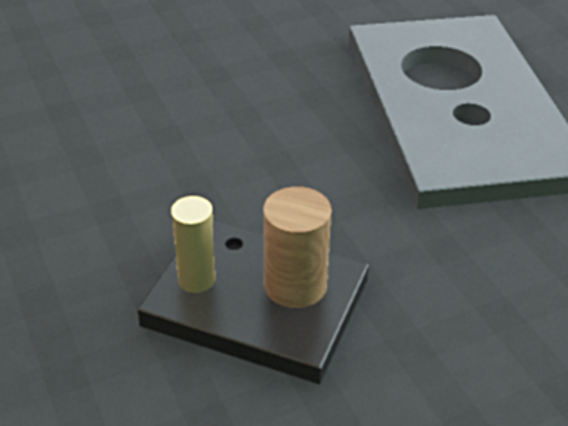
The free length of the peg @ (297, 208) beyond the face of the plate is 1.6 inches.
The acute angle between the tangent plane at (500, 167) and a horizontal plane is 0 deg.
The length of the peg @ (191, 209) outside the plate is 1.4 inches.
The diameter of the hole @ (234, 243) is 0.3 inches.
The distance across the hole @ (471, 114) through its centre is 0.7 inches.
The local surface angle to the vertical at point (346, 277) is 90 deg.
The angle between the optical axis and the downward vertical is 48 deg.
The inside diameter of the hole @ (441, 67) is 1.7 inches.
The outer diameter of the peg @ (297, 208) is 1.0 inches.
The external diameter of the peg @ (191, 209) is 0.6 inches.
